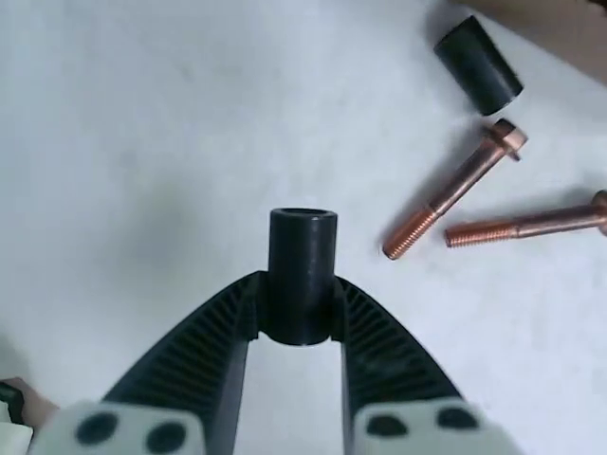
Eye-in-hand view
Input: Depth reading at pixel <258, 51>?
Output: 0.175 m
Input: Is pixel <462, 295> or pixel <149, 366> the nearer one?
Output: pixel <149, 366>
Input: How far away does pixel <413, 297> sit from the point where this was shot?
Output: 0.208 m
Input: What's the distance from my viewpoint to pixel <420, 152>?
Output: 0.185 m
